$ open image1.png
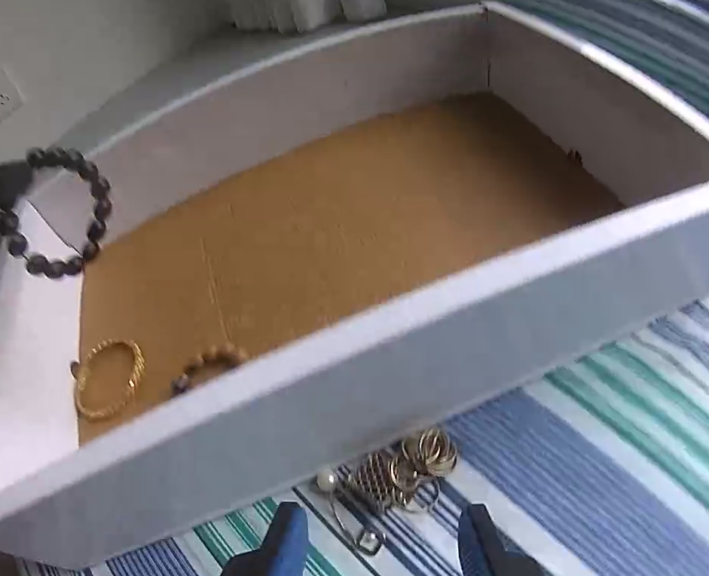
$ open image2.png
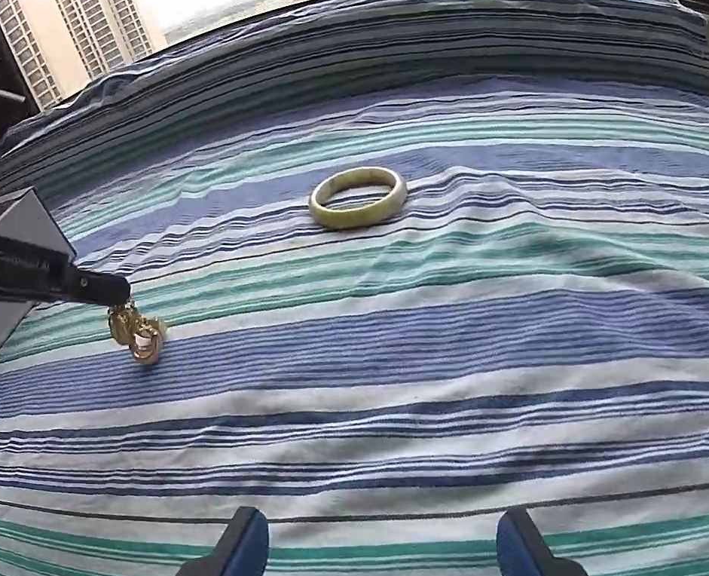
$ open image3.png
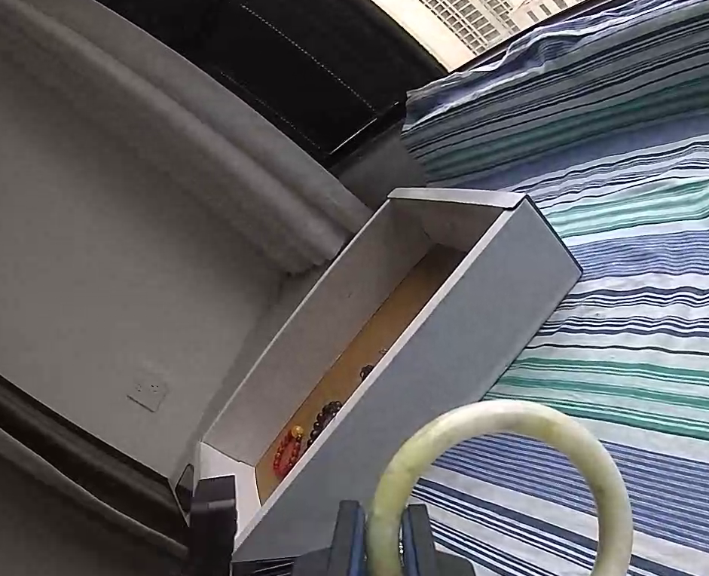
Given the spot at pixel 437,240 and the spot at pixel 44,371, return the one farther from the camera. the spot at pixel 44,371
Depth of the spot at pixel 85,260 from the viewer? 102.5 cm
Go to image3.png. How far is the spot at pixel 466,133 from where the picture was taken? 68.5 cm
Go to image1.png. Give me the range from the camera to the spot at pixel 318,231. 33.6 cm
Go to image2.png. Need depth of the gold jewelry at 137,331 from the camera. 27.0 cm
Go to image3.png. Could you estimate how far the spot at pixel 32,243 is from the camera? 95.9 cm
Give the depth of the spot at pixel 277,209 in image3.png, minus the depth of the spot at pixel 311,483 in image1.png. 75.8 cm
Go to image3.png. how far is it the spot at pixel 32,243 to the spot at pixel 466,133 100.6 cm
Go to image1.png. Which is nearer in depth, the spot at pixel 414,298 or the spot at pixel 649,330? the spot at pixel 414,298
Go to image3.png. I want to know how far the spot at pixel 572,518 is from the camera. 24.3 cm
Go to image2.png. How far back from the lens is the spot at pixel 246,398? 23.5 cm
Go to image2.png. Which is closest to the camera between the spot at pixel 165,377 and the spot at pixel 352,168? the spot at pixel 165,377
